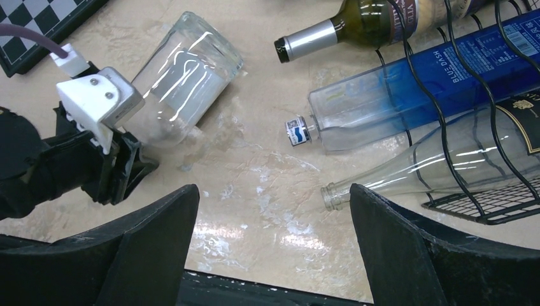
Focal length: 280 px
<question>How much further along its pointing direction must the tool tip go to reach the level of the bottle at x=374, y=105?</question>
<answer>It's 149 millimeters.</answer>
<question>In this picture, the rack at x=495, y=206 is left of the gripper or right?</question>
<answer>Going by the photo, right.</answer>
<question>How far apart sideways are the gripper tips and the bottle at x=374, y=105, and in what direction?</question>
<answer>About 103 millimeters to the right.</answer>
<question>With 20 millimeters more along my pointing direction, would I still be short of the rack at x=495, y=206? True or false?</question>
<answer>true</answer>
